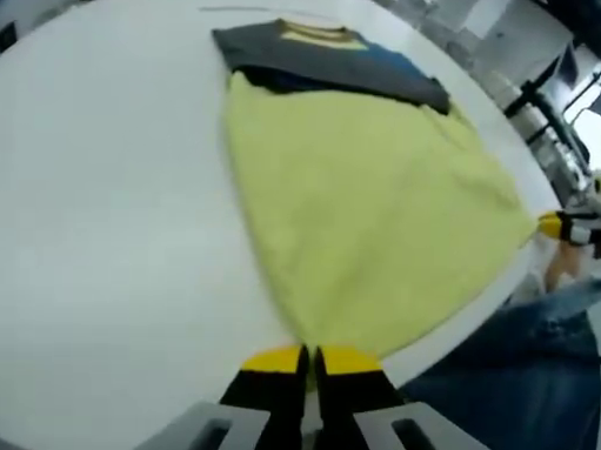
* **farther from camera (the point at x=301, y=255 vs the point at x=179, y=368):** the point at x=301, y=255
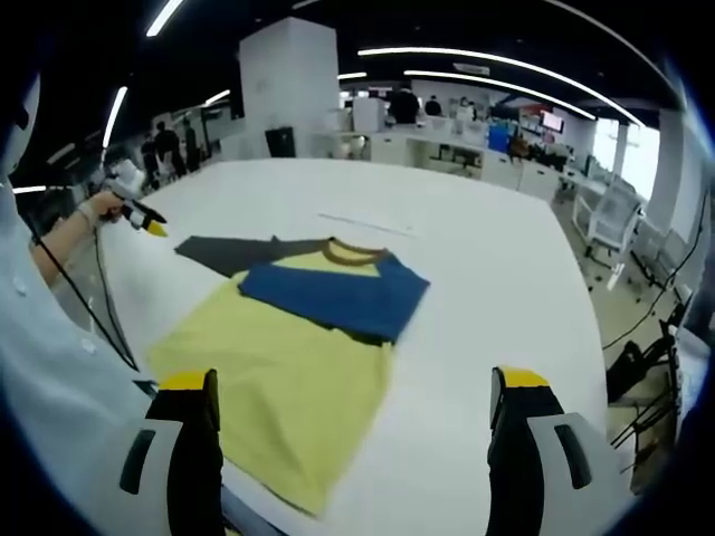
* **farther from camera (the point at x=402, y=268 vs the point at x=417, y=305):** the point at x=402, y=268
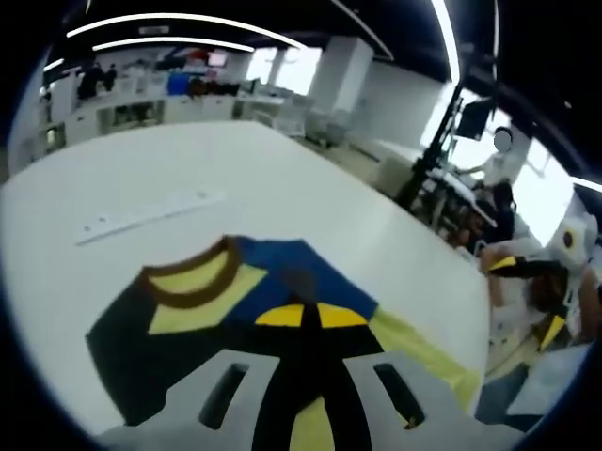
* **farther from camera (the point at x=302, y=163 vs the point at x=426, y=145):** the point at x=426, y=145
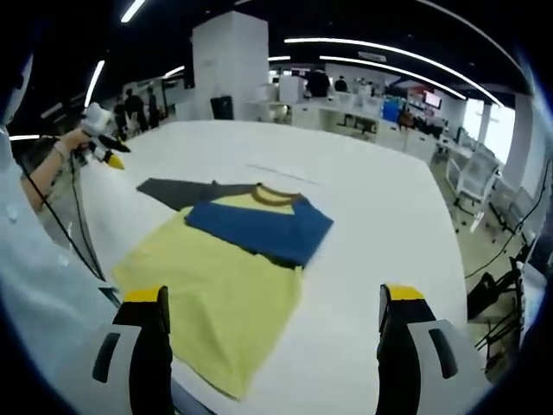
* **farther from camera (the point at x=262, y=307 vs the point at x=317, y=248):** the point at x=317, y=248
